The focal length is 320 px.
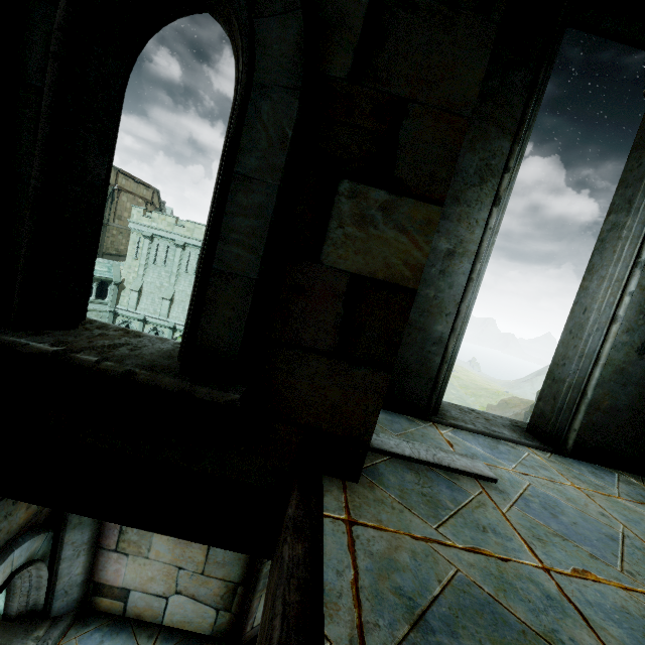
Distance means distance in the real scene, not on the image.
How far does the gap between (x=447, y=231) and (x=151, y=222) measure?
37193 millimetres

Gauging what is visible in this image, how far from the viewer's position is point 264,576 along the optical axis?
3561 millimetres

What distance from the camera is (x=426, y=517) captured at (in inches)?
63.7

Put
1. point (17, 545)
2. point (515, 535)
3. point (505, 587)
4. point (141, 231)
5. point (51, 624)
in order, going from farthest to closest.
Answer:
point (141, 231) > point (51, 624) > point (17, 545) > point (515, 535) > point (505, 587)

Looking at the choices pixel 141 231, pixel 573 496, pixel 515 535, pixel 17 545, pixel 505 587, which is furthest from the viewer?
pixel 141 231

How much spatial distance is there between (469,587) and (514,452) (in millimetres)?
1903

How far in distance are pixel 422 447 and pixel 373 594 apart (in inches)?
51.9

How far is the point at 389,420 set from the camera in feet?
9.04

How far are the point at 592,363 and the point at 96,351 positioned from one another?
3.86 m

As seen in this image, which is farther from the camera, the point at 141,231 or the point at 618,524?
the point at 141,231

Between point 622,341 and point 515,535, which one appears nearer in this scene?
point 515,535

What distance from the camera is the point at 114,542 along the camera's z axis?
350 cm

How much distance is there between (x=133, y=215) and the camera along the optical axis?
33.3 meters

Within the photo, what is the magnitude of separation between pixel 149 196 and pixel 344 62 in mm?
49693

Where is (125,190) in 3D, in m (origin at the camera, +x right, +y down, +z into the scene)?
(-22.85, -15.25, 37.41)

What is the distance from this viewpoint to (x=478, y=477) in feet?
7.07

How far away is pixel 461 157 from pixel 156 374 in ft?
9.12

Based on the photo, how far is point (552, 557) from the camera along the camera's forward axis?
1.57 m

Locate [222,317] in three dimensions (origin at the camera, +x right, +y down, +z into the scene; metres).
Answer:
(-0.49, -0.02, 1.58)

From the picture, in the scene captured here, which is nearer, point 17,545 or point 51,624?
point 17,545

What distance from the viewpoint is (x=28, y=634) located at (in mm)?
3111

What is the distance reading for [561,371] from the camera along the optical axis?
3.15 m

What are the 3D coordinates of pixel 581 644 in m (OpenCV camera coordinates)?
(0.92, 1.15, 1.15)
